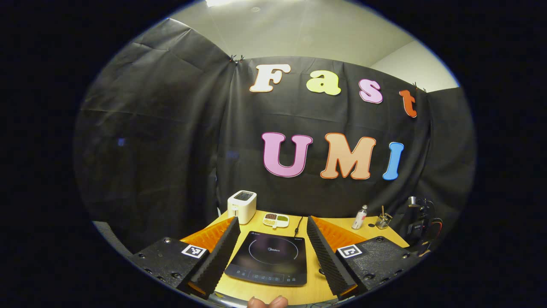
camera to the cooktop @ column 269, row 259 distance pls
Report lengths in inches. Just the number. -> 14.2
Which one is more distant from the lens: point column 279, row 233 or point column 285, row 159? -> point column 285, row 159
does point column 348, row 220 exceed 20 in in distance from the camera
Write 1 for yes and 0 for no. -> 1
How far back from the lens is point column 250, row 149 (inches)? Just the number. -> 34.3
